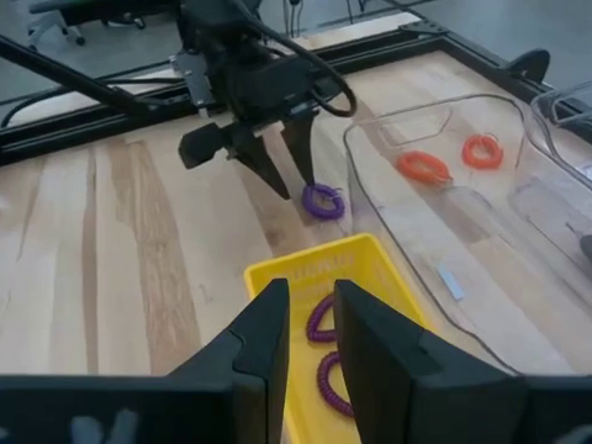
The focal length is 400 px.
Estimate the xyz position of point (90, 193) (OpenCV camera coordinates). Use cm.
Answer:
(-25.9, -3.7, 48.9)

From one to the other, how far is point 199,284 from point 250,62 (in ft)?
0.694

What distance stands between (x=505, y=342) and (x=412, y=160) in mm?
236

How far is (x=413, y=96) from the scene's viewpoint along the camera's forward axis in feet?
1.938

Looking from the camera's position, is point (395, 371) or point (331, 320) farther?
point (331, 320)

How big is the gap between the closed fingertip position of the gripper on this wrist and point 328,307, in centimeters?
24.7

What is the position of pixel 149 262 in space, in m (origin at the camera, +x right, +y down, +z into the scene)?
(-0.152, 0.041, 0.406)

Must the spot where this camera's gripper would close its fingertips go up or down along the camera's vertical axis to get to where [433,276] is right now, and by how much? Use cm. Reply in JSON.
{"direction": "down", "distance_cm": 3.1}

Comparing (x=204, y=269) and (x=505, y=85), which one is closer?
(x=204, y=269)

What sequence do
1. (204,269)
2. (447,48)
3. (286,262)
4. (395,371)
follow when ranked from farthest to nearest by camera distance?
1. (447,48)
2. (204,269)
3. (286,262)
4. (395,371)

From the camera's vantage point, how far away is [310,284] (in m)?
0.347

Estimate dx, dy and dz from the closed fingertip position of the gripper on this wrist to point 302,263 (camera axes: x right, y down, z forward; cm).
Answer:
(0.1, 1.5, 22.3)

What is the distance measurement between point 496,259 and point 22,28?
4234 mm

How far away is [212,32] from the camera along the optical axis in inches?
13.65

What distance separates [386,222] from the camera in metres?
0.422

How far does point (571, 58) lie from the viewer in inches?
99.09

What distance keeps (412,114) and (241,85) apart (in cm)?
29.7

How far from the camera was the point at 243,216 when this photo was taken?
443 millimetres

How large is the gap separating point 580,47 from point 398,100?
9.036ft

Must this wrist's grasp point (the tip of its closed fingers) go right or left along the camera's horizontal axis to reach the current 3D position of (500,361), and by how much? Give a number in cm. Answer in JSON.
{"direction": "right", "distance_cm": 15.2}

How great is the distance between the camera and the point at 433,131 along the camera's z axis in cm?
52.9

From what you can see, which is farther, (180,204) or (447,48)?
(447,48)

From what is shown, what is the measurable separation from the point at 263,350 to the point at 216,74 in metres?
0.367

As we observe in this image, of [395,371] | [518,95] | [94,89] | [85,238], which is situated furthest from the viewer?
[518,95]

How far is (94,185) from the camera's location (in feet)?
1.643

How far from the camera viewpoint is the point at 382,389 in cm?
7.1

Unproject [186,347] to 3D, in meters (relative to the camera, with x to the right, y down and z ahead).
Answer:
(-0.094, 0.107, 0.337)
